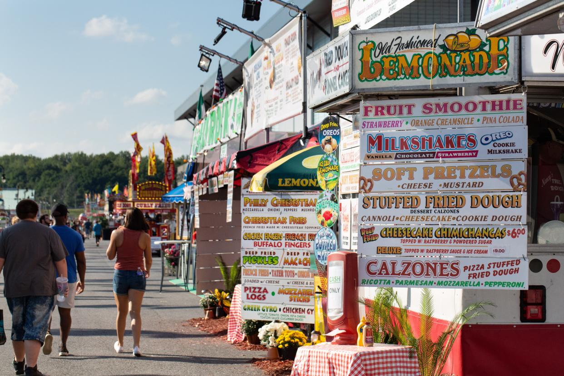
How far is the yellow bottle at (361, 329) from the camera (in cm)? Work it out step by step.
Endpoints: (362, 316), (359, 346)
Physical size: about 24.8 cm
Apparent size = sqrt((362 - 359)^2 + (346 - 316)^2) = 30 px
Focal length: about 760 px
Distance = focal length * physical size / apparent size = 760 * 24.8 / 30 = 628.3 cm
